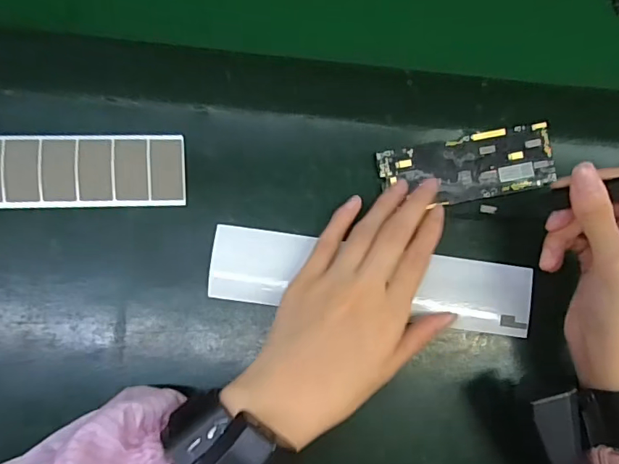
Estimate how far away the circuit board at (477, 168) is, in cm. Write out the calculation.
Edges: (384, 185), (552, 149)
Actual size ≈ 12.0 cm
Apparent size = √((552 − 384)² + (185 − 149)²) = 172 px
Focal length ≈ 490 px
Distance = focal length × actual size / apparent size = 490 × 12.0 / 172 = 34.2 cm
